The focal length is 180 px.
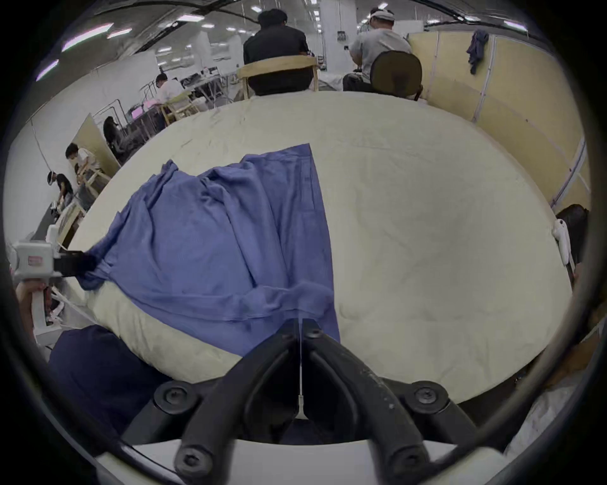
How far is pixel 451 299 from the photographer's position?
151mm

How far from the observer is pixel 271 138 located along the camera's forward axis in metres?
0.38

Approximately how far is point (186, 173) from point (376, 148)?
419 mm

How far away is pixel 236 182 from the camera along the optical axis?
0.886 ft

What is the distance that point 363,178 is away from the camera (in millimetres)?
265

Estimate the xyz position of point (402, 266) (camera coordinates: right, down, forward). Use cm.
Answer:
(11.0, 2.7, 18.1)

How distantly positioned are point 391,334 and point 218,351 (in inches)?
6.86

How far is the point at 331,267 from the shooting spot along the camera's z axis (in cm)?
18.8

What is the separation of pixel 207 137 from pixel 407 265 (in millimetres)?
624

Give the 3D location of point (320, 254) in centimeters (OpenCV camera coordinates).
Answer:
(1.8, 1.2, 19.5)

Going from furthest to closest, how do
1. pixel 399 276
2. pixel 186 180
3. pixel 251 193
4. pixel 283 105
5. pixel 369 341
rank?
pixel 283 105 → pixel 186 180 → pixel 251 193 → pixel 399 276 → pixel 369 341

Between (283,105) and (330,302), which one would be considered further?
(283,105)

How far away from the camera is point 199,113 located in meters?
0.78

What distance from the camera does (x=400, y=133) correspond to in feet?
1.20

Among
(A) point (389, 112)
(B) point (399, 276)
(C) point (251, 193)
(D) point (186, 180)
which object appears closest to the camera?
(B) point (399, 276)

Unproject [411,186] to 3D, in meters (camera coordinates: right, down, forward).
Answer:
(0.175, -0.091, 0.249)

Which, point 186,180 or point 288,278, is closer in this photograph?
point 288,278

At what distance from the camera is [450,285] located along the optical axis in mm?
160

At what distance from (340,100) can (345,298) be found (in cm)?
75.4

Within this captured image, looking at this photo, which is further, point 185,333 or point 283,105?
point 283,105

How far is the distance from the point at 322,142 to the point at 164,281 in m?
0.38

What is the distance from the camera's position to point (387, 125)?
39.4 centimetres

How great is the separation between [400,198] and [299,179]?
157mm
